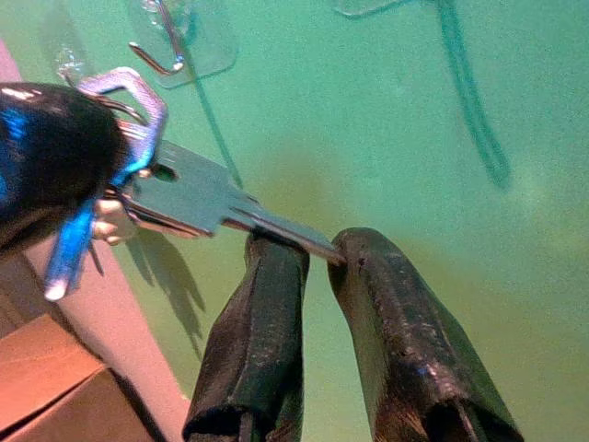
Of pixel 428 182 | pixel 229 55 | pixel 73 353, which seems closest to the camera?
pixel 428 182

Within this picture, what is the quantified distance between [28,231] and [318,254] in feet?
0.21

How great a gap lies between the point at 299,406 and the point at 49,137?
2.57 inches

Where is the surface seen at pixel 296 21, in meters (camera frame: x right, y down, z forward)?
(0.002, -0.056, 0.103)

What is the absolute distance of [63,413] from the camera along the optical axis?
630mm

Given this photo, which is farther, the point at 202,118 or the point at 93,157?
the point at 202,118

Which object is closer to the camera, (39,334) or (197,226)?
(197,226)

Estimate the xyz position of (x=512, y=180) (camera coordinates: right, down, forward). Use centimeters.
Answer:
(5.2, -0.9, 8.5)

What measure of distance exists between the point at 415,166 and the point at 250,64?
6.3 cm

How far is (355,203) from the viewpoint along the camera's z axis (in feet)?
0.38

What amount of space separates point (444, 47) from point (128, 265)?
274mm

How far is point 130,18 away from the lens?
0.14 metres

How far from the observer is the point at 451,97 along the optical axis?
0.283 feet

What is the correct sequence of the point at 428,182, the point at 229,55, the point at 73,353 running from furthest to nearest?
the point at 73,353
the point at 229,55
the point at 428,182

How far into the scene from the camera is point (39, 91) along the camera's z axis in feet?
0.23

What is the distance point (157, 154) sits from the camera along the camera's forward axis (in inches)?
3.31

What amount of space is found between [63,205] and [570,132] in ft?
0.34

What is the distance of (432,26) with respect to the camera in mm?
82

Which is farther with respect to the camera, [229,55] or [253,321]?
[229,55]

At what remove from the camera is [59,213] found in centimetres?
7.3

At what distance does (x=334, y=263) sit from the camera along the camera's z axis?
0.10 meters

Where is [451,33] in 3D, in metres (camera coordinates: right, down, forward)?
(0.036, -0.041, 0.081)

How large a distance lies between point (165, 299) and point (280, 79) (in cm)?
20.9
